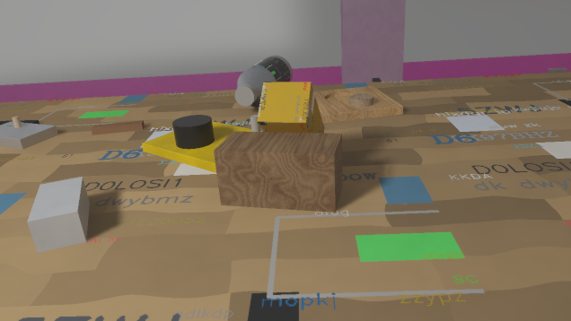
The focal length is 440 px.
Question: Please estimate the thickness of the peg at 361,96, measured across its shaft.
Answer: 3.4 centimetres.

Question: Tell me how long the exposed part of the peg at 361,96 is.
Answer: 1.1 centimetres.

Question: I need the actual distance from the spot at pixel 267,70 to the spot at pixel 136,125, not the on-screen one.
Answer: 21.0 centimetres.

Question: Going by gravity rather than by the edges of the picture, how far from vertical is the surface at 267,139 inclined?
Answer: 90 degrees.

